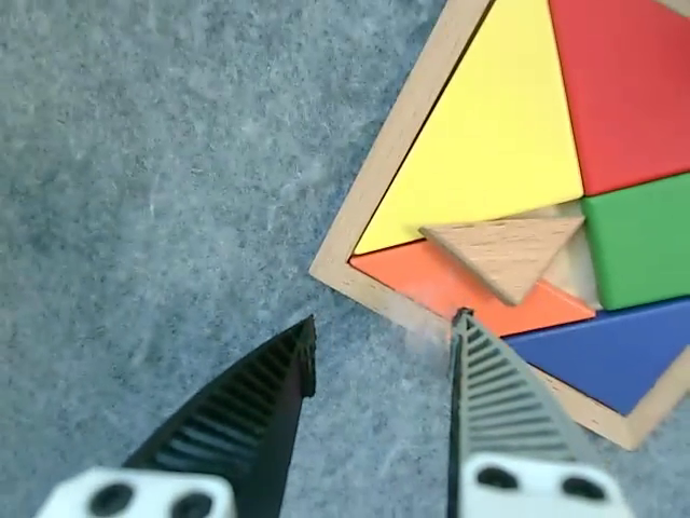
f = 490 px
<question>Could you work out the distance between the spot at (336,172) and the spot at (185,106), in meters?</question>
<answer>They're about 0.054 meters apart.</answer>
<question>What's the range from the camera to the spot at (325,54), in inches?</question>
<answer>Depth: 5.8 inches.</answer>
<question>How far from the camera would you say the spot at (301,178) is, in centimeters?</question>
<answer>15.9 centimeters from the camera.</answer>
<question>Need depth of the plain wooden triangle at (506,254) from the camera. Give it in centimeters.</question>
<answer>Looks like 14.7 centimeters.</answer>
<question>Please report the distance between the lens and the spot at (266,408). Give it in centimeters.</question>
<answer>Around 9.8 centimeters.</answer>
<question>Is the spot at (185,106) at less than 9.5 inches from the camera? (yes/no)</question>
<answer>yes</answer>
